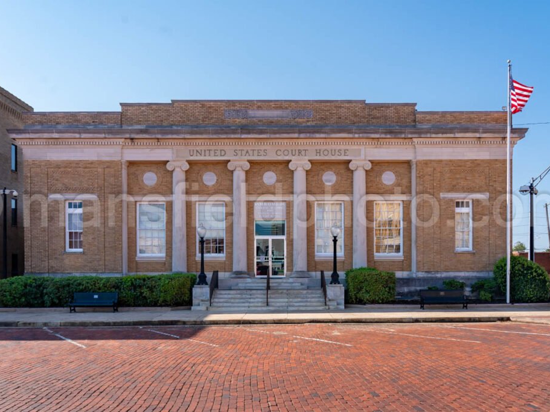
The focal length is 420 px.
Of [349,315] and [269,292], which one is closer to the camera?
[349,315]

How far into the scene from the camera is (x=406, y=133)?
21.0 m

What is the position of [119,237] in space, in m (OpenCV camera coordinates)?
(-7.73, 1.59, 20.88)

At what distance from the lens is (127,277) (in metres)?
18.4

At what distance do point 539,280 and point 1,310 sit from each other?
933 inches

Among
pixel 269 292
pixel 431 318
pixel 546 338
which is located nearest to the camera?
pixel 546 338

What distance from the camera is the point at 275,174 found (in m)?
21.7

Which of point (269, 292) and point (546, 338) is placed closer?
point (546, 338)

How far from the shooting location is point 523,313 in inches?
657

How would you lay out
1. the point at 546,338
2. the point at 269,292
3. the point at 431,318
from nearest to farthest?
1. the point at 546,338
2. the point at 431,318
3. the point at 269,292

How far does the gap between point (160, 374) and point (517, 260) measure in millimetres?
17503

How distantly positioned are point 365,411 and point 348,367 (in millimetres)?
2580

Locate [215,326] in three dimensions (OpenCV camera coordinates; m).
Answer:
(-2.11, 4.28, 15.02)

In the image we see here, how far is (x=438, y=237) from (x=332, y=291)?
6577 millimetres

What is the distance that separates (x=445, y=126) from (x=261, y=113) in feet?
30.1

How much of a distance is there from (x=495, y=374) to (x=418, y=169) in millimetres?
13878

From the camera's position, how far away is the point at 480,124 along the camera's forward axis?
21.2 m

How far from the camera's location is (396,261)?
21.5 meters

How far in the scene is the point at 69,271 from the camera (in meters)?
20.9

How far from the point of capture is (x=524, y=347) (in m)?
11.1

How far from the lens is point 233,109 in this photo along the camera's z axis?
70.9 feet

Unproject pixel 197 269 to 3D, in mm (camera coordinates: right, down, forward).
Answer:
(-3935, 3254, 21396)
